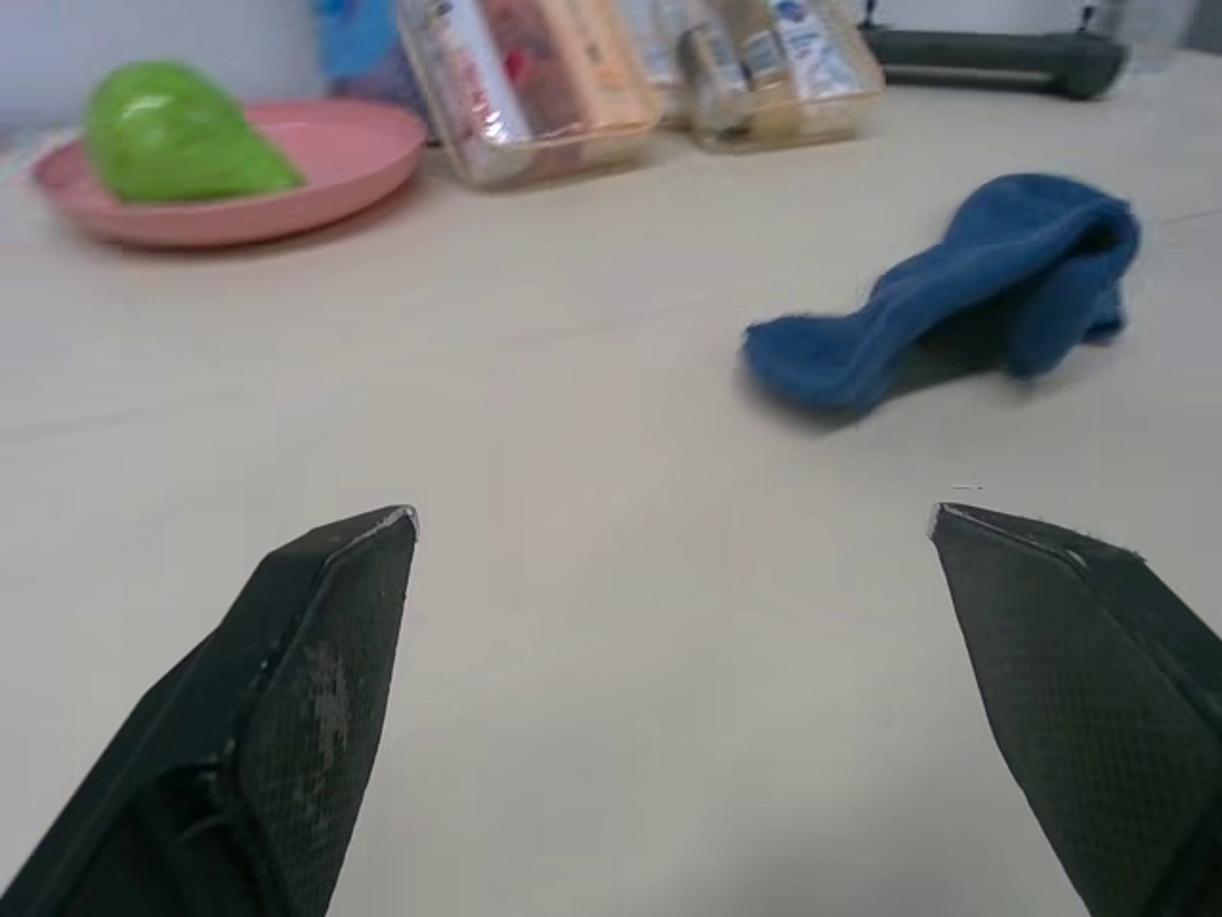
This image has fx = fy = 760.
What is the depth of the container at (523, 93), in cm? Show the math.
Actual size ≈ 13.1 cm
Opposite edges: (426, 93), (653, 93)
Size in the image = 653 - 426 = 227 px
Distance = focal length · actual size / size in the image = 760 · 13.1 / 227 = 43.9 cm
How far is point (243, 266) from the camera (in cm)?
35.7
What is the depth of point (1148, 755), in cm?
6.2
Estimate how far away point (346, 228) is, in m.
0.392
